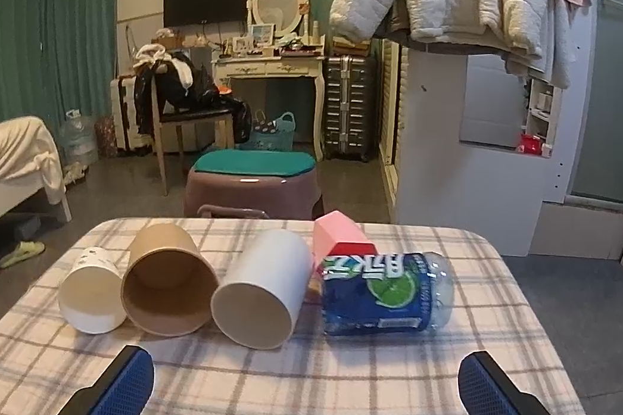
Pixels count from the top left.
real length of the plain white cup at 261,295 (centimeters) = 11.5
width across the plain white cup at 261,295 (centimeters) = 6.6
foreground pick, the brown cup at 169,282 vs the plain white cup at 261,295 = plain white cup
